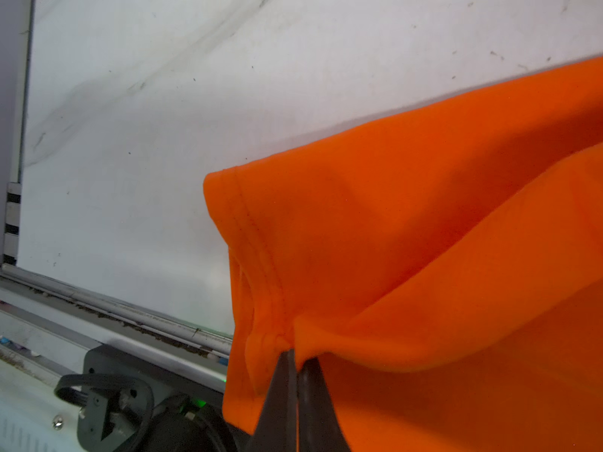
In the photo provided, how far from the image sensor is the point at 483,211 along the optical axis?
4.44 inches

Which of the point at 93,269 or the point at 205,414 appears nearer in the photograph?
the point at 205,414

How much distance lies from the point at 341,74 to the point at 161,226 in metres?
0.14

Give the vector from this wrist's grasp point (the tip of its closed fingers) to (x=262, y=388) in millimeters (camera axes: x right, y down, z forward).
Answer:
(-19, 25, 29)

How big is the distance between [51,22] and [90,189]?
13.8 centimetres

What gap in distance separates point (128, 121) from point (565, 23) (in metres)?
0.24

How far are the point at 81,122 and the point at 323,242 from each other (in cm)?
21.0

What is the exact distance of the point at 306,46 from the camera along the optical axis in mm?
138

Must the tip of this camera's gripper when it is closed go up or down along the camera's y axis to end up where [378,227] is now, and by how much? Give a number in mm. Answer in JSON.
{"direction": "up", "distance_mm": 49}

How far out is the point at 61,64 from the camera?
202mm

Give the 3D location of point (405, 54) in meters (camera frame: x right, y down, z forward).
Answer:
(0.051, -0.079, 0.123)

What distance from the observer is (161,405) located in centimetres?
15.7

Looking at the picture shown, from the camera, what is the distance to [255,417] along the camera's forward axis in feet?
0.45

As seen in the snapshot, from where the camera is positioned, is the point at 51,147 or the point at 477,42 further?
the point at 51,147

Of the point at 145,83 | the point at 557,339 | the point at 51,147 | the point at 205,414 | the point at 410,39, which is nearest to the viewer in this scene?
the point at 557,339

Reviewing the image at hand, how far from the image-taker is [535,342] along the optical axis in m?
0.10

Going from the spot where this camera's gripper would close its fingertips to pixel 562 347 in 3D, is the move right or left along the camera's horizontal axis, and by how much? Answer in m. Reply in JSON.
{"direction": "right", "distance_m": 0.104}

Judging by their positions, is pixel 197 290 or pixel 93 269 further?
pixel 93 269

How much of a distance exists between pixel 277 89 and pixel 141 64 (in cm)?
10.8

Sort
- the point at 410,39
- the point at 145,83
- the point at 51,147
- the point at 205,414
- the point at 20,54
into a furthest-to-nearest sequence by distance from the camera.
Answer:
1. the point at 20,54
2. the point at 51,147
3. the point at 145,83
4. the point at 205,414
5. the point at 410,39

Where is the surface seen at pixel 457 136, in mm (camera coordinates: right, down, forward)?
(70, -38, 113)

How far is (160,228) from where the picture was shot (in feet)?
0.57

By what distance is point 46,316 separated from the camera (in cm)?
21.3

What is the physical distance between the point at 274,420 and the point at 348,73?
0.14m

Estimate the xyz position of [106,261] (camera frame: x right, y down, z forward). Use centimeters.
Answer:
(-14.6, 2.5, 19.0)

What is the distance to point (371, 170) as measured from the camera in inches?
4.91

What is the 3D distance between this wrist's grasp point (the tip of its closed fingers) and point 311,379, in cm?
1.9
